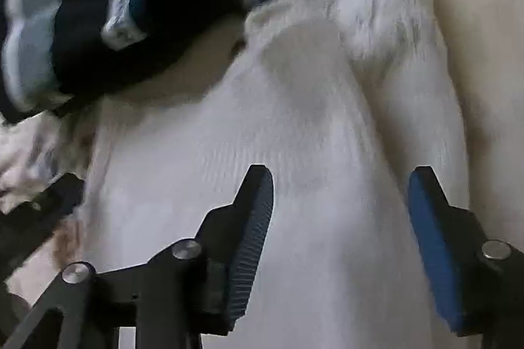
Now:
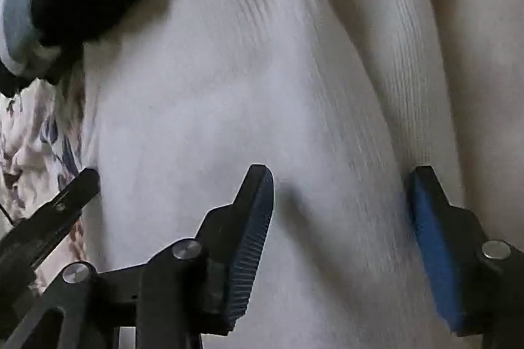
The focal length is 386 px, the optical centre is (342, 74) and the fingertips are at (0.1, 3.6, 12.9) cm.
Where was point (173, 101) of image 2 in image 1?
[206, 195]
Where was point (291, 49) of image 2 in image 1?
[342, 183]
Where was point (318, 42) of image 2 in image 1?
[369, 184]
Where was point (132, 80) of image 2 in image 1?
[154, 155]
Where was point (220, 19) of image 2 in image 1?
[268, 134]
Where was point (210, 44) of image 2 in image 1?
[251, 153]
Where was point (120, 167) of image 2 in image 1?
[136, 231]
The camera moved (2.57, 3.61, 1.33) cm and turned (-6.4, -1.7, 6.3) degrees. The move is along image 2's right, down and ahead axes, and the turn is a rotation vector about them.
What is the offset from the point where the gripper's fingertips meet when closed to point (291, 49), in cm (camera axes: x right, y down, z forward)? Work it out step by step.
Match in image 1: (342, 183)
Lens distortion: small
Corrected for the turn = (342, 183) rotated by (6.4, 1.7, -6.3) degrees = (363, 137)
Shift in y = 137 - 49 = 88 px
Pixels from centre = 137 - 74 = 63 px
Depth = (focal length * move down - pixels from centre * move ahead) / shift = (386 * 3.61 - 63 * 1.33) / 88 = (1393.46 - 83.79) / 88 = 1309.67 / 88 = 14.9 cm
Right of the camera = (x - centre x) * depth / focal length = (291 - 342) * 14.9 / 386 = -2.0 cm
Down from the camera = (y - centre y) * depth / focal length = (49 - 74) * 14.9 / 386 = -1.0 cm
Offset = (right, down, depth) - fingertips = (-2.0, -1.0, 14.9) - (0.1, 3.6, 12.9) = (-2.1, -4.6, 2.0) cm
Would closing now pinch that exact spot? no
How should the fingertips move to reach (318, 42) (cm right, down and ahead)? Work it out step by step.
Match in image 1: (369, 184)
Lens distortion: small
Corrected for the turn = (369, 184) rotated by (6.4, 1.7, -6.3) degrees = (389, 135)
Shift in y = 135 - 42 = 93 px
Pixels from centre = 135 - 74 = 61 px
Depth = (focal length * move down - pixels from centre * move ahead) / shift = (386 * 3.61 - 61 * 1.33) / 93 = (1393.46 - 81.13) / 93 = 1312.33 / 93 = 14.1 cm
Right of the camera = (x - centre x) * depth / focal length = (318 - 342) * 14.1 / 386 = -0.9 cm
Down from the camera = (y - centre y) * depth / focal length = (42 - 74) * 14.1 / 386 = -1.2 cm
Offset = (right, down, depth) - fingertips = (-0.9, -1.2, 14.1) - (0.1, 3.6, 12.9) = (-1.0, -4.8, 1.2) cm
Would closing now pinch that exact spot? no
